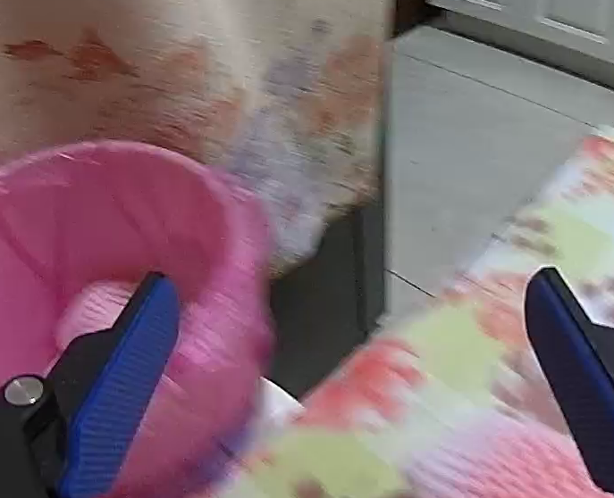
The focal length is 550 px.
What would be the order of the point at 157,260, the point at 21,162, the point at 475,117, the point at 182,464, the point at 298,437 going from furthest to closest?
the point at 475,117, the point at 157,260, the point at 21,162, the point at 298,437, the point at 182,464

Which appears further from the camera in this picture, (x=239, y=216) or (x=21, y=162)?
(x=21, y=162)

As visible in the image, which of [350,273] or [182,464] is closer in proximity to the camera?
[182,464]

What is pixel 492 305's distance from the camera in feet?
1.062

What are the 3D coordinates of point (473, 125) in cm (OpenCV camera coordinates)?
(46.2, -33.7, 145.8)

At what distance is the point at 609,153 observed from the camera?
409 mm

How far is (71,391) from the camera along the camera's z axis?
84 mm

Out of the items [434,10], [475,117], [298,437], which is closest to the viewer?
[298,437]

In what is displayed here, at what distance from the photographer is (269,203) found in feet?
1.735

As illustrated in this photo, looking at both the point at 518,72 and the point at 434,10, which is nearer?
the point at 518,72

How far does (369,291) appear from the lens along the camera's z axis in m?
0.898

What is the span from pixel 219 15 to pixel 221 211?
0.180 meters

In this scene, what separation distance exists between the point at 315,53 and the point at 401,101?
3.716 feet

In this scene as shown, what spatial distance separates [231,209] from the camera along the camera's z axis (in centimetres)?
29.3

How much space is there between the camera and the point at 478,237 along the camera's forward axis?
117.8cm

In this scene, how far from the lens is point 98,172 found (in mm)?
361

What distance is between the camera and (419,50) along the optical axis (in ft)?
5.878

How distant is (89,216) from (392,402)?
0.815 ft

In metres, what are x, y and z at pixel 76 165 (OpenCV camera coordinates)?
(-0.161, -0.052, 0.358)

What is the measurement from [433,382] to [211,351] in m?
0.132

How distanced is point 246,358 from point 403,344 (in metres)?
0.103

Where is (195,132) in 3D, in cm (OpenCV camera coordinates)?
(-8.7, -8.8, 41.5)

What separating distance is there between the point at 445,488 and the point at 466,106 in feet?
4.813
